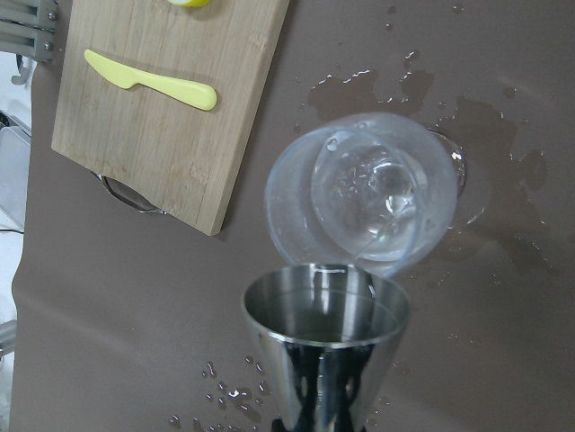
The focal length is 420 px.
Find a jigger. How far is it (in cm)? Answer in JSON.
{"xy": [326, 324], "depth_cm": 17.3}
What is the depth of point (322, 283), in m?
0.175
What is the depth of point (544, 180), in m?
0.294
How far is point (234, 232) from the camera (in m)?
0.418
